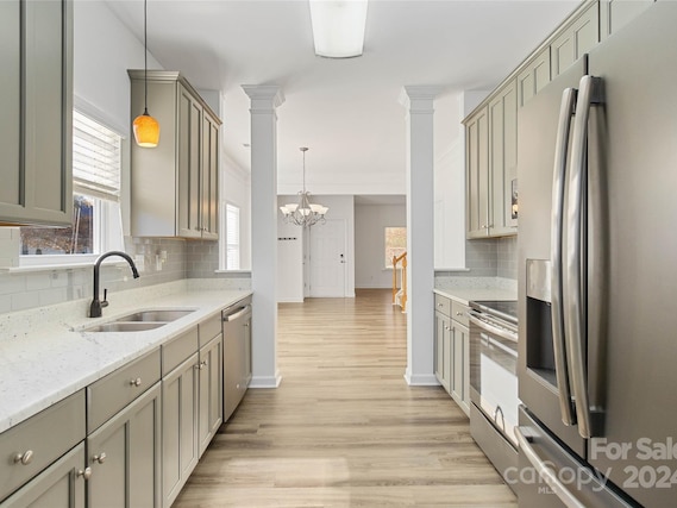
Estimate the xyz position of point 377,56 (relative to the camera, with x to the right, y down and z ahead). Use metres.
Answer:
(0.31, -1.57, 3.00)

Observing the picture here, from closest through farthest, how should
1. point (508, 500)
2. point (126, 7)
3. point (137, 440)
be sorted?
1. point (137, 440)
2. point (508, 500)
3. point (126, 7)

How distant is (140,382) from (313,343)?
369 centimetres

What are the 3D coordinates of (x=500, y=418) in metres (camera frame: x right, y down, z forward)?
(0.84, 0.85, 1.97)

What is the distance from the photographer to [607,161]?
0.83 meters

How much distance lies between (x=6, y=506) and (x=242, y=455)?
5.45 feet

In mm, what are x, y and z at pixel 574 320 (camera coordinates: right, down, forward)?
(533, 151, 862)

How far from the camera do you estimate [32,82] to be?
4.09ft

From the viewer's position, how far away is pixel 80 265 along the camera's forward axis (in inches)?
79.0

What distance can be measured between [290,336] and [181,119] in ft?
11.4

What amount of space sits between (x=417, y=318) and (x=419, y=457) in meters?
1.41

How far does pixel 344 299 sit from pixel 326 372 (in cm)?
562

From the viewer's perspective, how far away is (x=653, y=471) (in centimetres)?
72

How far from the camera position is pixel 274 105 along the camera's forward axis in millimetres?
3511

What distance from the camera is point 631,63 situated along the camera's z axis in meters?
0.79

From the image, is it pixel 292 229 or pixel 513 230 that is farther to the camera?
pixel 292 229

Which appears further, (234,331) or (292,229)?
(292,229)

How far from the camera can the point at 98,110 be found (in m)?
2.22

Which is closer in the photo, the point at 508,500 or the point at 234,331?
the point at 508,500

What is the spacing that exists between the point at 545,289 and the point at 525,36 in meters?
2.51

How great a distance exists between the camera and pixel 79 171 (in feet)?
7.11

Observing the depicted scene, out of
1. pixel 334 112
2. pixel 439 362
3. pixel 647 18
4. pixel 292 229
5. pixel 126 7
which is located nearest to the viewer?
pixel 647 18

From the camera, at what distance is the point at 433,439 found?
2.50 metres
